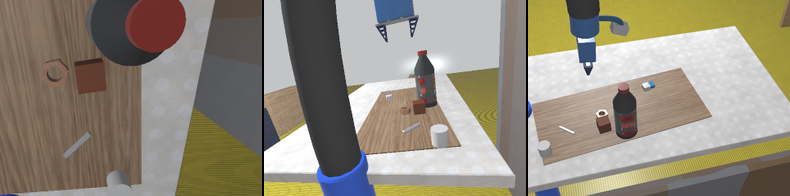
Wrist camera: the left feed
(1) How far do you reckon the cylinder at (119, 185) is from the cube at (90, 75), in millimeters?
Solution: It's about 168 mm.
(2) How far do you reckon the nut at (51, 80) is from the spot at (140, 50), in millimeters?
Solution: It's about 171 mm.
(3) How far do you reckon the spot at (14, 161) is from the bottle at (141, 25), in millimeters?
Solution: It's about 305 mm.
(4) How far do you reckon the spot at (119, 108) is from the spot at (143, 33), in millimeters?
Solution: It's about 215 mm.
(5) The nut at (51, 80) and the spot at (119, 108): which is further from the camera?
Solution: It's the spot at (119, 108).
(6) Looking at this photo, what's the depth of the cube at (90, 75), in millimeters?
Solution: Close to 291 mm.
